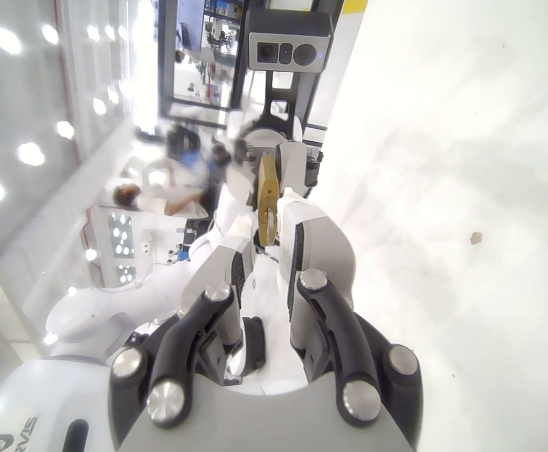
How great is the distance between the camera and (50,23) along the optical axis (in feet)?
11.516

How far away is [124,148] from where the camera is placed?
520.2 centimetres

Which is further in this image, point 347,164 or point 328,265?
point 347,164

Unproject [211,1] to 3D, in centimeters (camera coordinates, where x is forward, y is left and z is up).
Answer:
(339.5, 86.2, 307.8)

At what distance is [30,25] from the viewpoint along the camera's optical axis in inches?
125.96

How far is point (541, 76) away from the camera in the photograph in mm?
207

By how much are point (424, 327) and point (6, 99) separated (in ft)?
16.517

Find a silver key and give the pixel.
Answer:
[270, 224]

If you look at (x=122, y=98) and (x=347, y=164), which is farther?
(x=122, y=98)

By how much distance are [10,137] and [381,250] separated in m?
4.948

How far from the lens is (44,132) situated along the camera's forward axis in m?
3.848

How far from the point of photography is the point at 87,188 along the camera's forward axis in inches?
185.30

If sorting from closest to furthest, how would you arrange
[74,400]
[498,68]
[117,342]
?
[498,68], [74,400], [117,342]

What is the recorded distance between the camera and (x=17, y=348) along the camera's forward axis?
3531mm

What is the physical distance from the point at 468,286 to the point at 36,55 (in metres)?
5.446

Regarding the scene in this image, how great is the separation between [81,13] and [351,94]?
5.581m

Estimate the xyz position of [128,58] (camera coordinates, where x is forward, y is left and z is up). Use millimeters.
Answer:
(4572, 2687, 3087)

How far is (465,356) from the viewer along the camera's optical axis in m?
0.258
